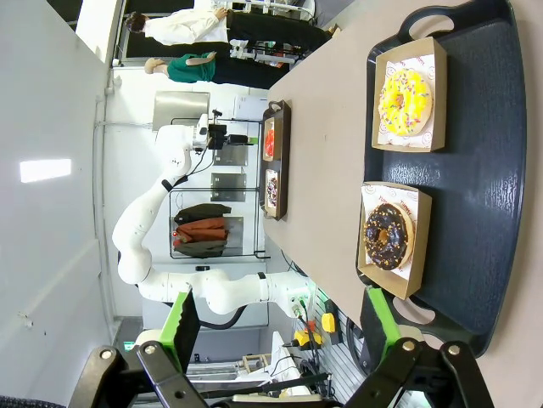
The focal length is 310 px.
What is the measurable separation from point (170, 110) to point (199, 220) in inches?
66.22

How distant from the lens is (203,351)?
15.035 ft

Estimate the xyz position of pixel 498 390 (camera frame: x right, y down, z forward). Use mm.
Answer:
(250, 198, 230)

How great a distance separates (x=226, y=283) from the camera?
3.586 ft

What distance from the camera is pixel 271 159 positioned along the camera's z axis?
102.2 cm

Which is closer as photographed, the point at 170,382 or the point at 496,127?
the point at 170,382

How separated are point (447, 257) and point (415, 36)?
12.04 inches

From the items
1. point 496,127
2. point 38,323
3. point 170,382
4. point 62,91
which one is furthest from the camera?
point 62,91

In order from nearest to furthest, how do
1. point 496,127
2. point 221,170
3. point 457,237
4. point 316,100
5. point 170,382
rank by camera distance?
point 170,382 < point 496,127 < point 457,237 < point 316,100 < point 221,170

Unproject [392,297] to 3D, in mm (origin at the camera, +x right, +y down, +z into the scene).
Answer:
(177, 126, 418)

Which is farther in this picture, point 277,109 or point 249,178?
point 249,178

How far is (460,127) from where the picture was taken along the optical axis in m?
0.307

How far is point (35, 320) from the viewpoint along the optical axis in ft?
6.485

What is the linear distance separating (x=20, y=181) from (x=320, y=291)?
8.217 ft

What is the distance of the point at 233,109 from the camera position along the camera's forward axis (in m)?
4.279

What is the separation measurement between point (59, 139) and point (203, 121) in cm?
271.7

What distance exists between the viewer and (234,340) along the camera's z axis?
469.5cm

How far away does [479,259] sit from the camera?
282mm

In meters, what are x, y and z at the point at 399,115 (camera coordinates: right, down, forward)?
(0.168, -0.127, 0.371)

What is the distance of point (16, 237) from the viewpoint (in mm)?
1868

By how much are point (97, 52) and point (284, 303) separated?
4445 mm

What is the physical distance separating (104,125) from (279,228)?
158.93 inches
